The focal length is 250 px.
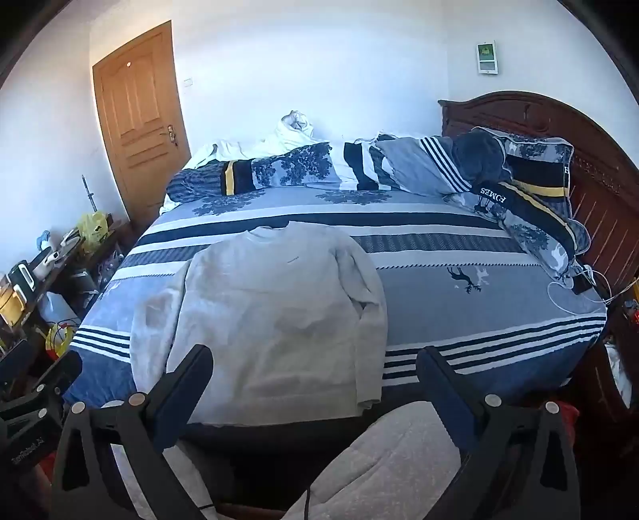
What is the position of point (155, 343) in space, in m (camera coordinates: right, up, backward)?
(-0.349, -0.153, -0.435)

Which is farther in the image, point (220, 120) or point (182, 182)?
point (220, 120)

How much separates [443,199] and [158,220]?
53.25 inches

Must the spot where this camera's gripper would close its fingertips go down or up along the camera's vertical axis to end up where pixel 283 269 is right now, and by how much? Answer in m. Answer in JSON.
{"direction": "up", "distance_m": 0.045}

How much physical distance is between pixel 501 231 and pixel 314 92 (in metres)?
1.68

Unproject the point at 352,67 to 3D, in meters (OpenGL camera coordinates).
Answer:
(0.291, 1.631, -1.413)

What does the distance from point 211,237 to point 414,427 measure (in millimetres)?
824

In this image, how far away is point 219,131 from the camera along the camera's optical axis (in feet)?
5.55

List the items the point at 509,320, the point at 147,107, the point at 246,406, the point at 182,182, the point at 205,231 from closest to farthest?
1. the point at 246,406
2. the point at 509,320
3. the point at 205,231
4. the point at 182,182
5. the point at 147,107

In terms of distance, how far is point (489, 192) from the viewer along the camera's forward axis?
0.78 metres

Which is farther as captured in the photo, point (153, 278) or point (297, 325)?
point (153, 278)

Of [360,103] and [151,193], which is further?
[151,193]

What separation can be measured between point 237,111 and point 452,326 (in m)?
2.05

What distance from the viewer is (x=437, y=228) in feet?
2.44

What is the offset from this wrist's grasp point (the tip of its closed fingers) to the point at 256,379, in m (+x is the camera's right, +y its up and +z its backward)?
(-0.104, -0.148, -0.259)

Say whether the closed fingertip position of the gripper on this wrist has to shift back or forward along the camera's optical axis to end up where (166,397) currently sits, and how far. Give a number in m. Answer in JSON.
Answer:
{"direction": "back", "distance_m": 0.058}

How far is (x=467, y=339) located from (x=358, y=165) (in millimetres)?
872

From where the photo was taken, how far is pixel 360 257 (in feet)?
2.02

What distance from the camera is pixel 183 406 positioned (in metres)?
0.08

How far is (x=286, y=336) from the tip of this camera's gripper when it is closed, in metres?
0.33

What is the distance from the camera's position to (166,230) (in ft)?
3.05

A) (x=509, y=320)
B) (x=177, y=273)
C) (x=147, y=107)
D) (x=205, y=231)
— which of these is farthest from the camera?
(x=147, y=107)

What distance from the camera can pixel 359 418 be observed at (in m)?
0.34

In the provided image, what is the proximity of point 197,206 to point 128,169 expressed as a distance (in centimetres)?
160.8

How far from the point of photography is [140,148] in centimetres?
164.2

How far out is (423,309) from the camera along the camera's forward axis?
0.50 metres

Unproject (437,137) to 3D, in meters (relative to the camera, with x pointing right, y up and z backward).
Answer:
(0.487, 0.543, -0.780)
